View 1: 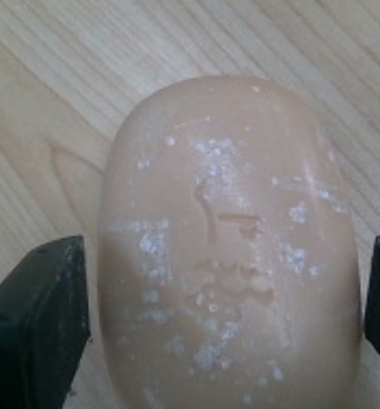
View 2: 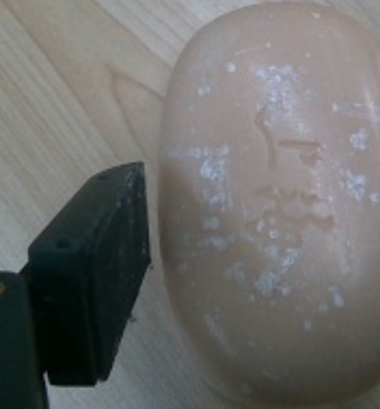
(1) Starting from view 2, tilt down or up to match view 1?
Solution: up
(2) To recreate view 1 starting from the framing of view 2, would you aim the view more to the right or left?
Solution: right
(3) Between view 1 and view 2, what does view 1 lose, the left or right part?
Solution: left
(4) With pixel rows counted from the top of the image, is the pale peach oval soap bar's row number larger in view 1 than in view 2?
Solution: yes
